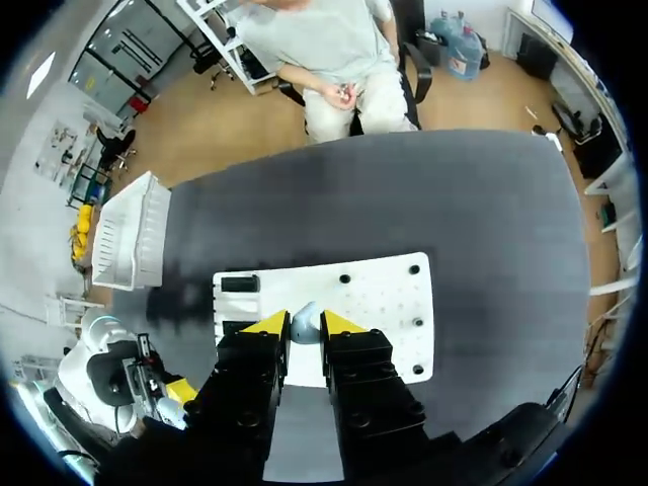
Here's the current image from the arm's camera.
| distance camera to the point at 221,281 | 27 centimetres |
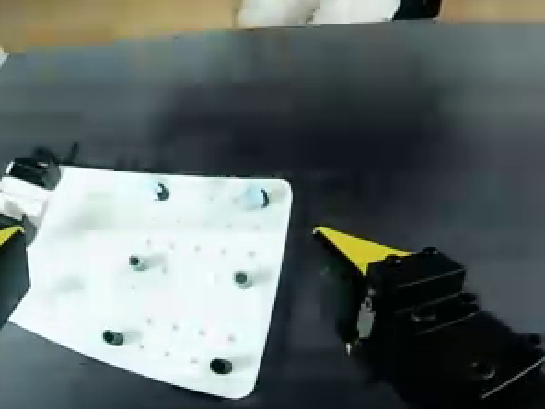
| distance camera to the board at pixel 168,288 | 27 centimetres |
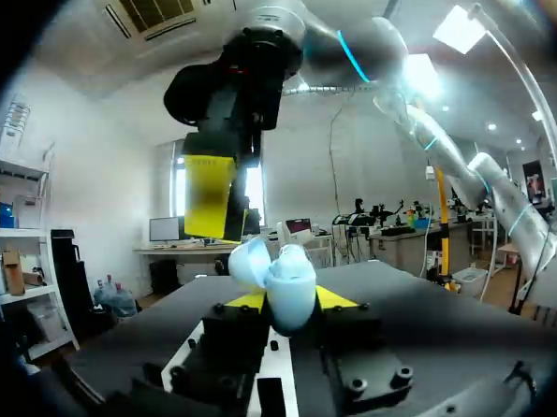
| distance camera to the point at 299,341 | 23 centimetres |
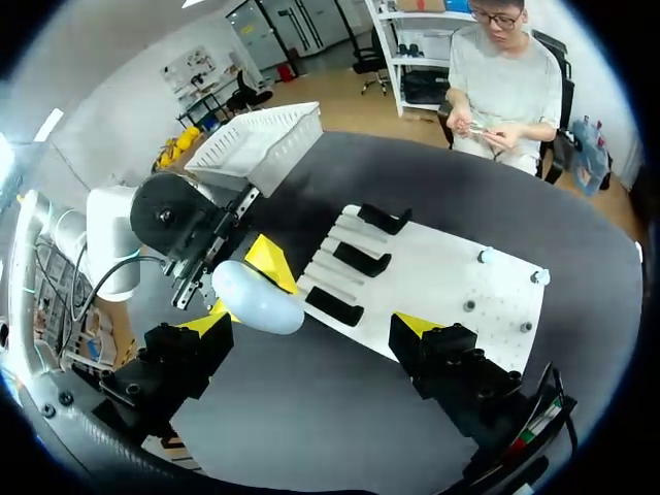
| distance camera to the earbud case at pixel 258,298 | 10 centimetres |
